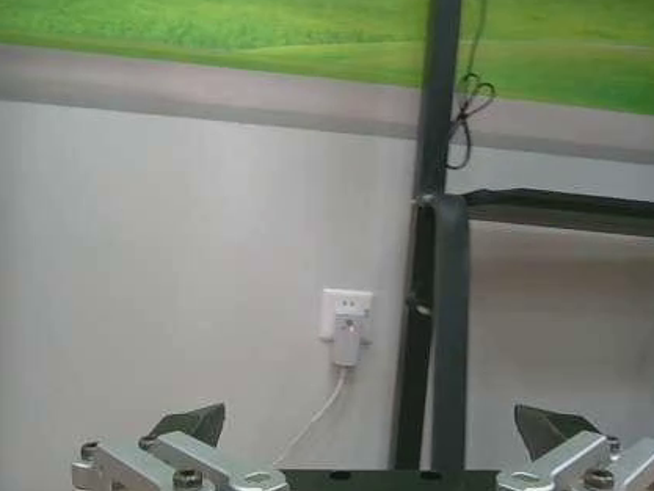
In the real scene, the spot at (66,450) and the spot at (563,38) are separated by 1063 millimeters, point to point.
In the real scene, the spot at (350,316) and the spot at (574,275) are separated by 397 millimeters, point to point.
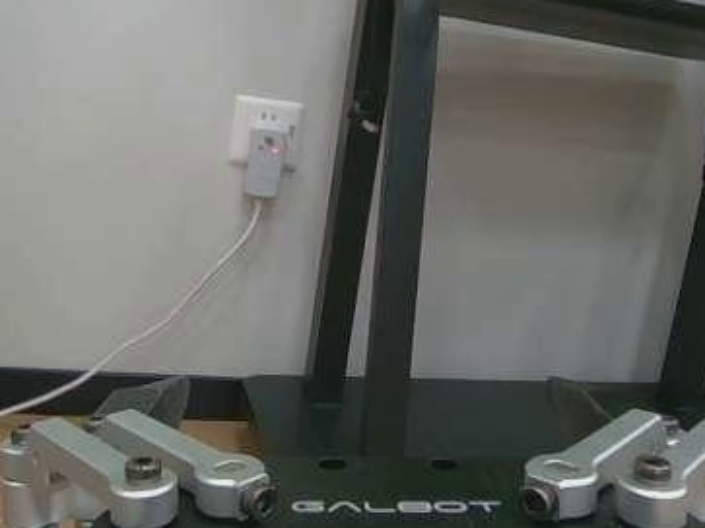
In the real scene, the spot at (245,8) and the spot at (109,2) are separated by 160 millimeters, point to point.
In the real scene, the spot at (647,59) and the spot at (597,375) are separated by 471 millimeters, point to point.
